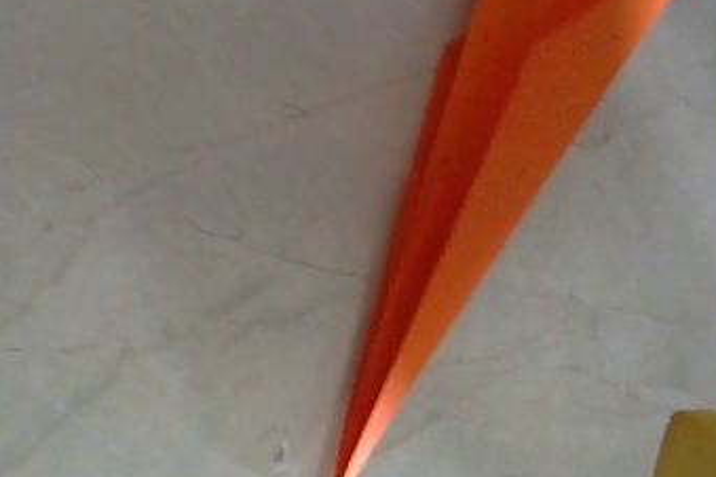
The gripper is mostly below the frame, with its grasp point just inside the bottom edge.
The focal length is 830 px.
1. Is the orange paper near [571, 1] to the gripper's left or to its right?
right
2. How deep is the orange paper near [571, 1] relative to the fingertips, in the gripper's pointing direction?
about 7.7 inches
